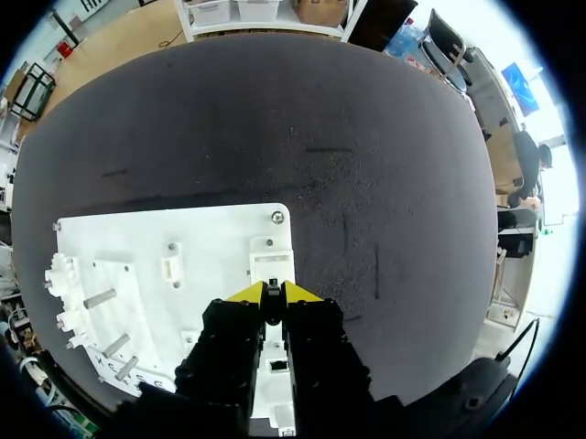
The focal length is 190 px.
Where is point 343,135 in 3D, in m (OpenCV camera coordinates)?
(0.059, -0.075, 0.170)

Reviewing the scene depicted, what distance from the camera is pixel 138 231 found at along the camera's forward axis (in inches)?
5.31

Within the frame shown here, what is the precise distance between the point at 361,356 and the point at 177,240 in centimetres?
22.3

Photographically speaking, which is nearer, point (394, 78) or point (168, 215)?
point (168, 215)

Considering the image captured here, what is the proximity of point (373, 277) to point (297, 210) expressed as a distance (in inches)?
3.93

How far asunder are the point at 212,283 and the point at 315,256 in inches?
3.46

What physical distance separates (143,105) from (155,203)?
0.117 metres

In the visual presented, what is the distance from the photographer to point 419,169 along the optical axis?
18.1 centimetres

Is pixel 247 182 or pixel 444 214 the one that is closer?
pixel 247 182

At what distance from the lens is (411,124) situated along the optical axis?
0.603 ft

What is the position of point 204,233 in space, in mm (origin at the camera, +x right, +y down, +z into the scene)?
(-61, 16, 143)

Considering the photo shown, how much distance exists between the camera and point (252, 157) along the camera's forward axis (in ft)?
0.520

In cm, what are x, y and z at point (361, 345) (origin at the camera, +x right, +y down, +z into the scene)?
(8.5, 14.3, 16.2)

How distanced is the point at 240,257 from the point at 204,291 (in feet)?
0.139

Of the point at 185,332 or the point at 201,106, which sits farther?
the point at 201,106

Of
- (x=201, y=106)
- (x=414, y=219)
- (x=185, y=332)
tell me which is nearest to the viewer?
(x=185, y=332)

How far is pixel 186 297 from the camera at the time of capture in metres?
0.137

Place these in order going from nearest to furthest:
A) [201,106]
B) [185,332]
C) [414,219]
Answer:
[185,332]
[201,106]
[414,219]

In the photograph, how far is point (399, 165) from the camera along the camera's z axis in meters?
0.177

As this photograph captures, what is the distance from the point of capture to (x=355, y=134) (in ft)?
0.564

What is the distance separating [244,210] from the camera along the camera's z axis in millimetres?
147

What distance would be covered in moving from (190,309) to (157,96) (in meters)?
0.217

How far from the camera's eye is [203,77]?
156 mm
